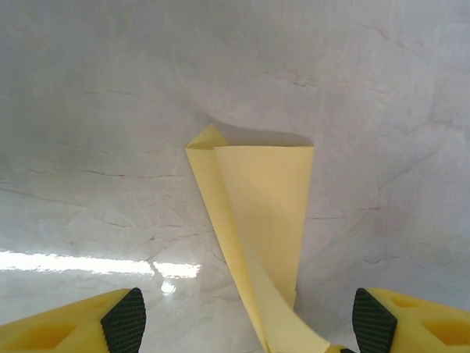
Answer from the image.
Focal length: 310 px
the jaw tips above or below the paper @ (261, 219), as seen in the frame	Below.
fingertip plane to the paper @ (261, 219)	3 inches.
